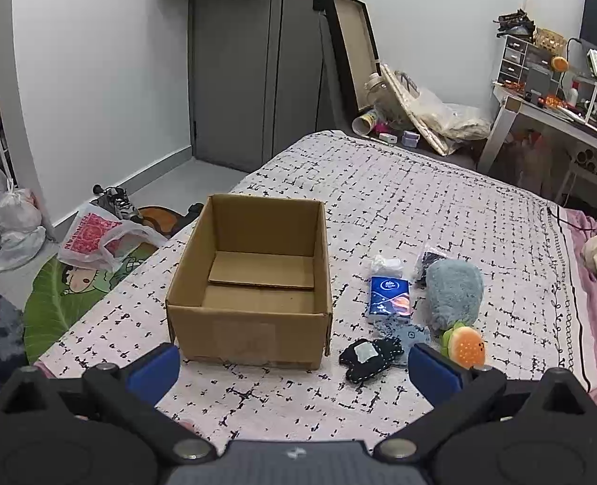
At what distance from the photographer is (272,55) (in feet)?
4.480

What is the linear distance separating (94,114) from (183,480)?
1.480 meters

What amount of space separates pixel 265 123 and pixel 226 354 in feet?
4.609

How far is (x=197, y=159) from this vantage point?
1840mm

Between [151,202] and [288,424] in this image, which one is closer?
[288,424]

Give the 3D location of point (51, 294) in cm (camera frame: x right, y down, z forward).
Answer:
(-82.1, 16.2, 94.6)

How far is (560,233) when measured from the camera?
626 millimetres

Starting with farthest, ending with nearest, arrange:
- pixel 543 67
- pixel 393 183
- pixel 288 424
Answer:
pixel 543 67, pixel 393 183, pixel 288 424

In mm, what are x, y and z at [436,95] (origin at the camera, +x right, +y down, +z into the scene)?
(517, -557, 1167)

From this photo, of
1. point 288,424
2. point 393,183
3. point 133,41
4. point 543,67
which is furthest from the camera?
point 133,41

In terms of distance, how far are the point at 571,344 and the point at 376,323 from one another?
1.020 ft

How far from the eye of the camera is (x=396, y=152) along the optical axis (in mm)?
840

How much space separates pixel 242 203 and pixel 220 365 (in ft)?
0.682

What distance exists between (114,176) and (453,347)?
4.900 ft

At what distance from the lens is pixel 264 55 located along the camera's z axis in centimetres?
137.8

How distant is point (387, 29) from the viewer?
111.9 cm

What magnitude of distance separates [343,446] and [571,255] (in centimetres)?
74.9

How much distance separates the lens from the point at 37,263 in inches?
41.69

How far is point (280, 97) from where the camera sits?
146.4 centimetres

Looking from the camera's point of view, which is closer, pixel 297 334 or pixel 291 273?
pixel 297 334

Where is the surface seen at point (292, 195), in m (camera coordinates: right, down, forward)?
(-0.012, -0.085, 0.638)

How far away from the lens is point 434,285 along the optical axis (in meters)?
0.384

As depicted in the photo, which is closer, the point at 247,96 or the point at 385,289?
the point at 385,289
